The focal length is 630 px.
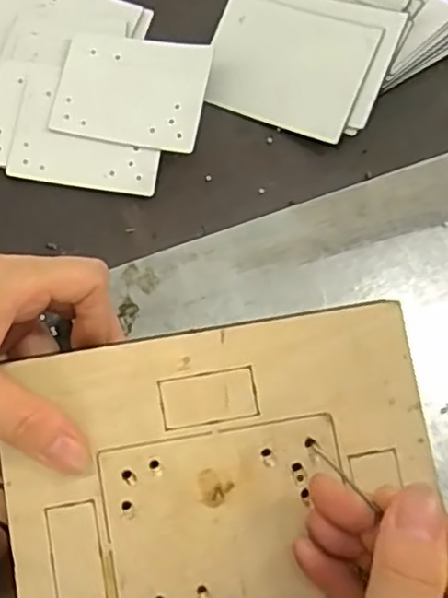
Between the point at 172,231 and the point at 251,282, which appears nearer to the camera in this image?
the point at 251,282

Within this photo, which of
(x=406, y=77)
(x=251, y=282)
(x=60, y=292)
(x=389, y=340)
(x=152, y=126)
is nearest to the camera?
(x=60, y=292)

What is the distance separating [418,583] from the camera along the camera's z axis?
0.781 feet

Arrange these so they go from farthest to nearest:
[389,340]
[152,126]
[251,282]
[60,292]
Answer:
[152,126]
[251,282]
[389,340]
[60,292]

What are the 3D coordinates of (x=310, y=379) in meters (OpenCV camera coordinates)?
(0.035, 0.032, 0.290)

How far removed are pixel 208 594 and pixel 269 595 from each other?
0.025m

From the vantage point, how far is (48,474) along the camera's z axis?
270 mm

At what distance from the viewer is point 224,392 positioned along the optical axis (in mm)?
284

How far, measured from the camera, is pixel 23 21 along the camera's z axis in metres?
0.422

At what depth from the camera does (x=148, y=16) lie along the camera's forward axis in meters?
0.434

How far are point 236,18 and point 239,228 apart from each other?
0.550 feet

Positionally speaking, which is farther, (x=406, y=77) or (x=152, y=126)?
(x=406, y=77)

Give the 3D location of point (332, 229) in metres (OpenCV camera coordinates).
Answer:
(0.062, -0.043, 0.388)

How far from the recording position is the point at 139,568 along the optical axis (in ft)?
0.912

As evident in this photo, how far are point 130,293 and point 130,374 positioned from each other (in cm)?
9.3

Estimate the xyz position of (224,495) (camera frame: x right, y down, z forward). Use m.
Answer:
(-0.002, 0.080, 0.284)

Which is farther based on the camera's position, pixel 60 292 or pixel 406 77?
pixel 406 77

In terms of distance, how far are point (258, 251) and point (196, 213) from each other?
60 millimetres

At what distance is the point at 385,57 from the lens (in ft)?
1.384

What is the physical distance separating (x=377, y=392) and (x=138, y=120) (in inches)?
8.99

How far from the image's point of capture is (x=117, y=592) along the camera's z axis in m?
0.276

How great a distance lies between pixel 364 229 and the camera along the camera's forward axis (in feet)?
1.281

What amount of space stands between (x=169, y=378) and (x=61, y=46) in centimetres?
26.9
